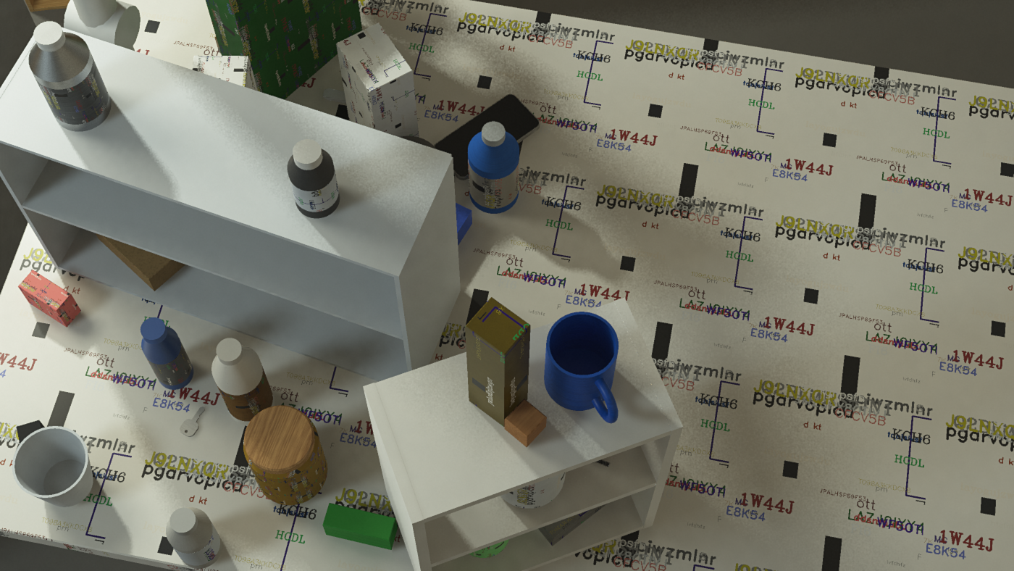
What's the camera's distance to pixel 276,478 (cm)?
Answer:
174
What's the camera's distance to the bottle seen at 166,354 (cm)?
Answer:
182
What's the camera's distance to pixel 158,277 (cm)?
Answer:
194
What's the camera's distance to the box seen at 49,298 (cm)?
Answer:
191
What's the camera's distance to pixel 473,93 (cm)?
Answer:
211
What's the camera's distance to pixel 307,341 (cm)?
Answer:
193
